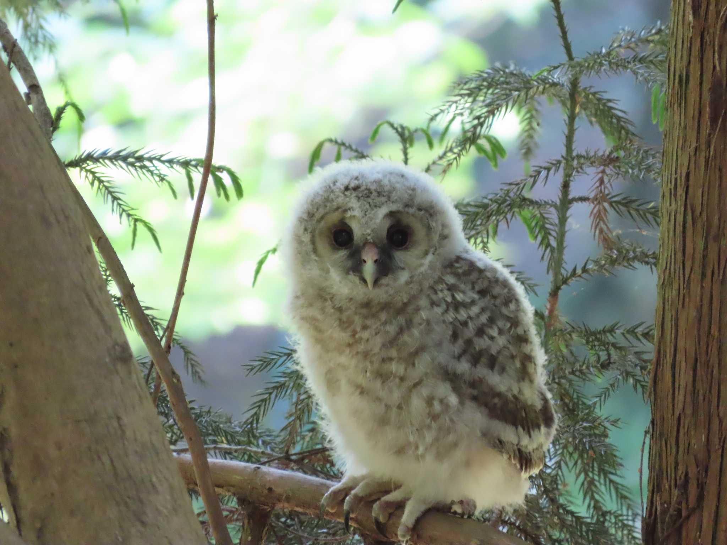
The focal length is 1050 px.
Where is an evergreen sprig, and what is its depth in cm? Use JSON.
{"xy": [156, 168], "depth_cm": 78.0}
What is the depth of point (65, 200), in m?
0.535
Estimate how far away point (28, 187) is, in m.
0.525
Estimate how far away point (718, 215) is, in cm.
58.6
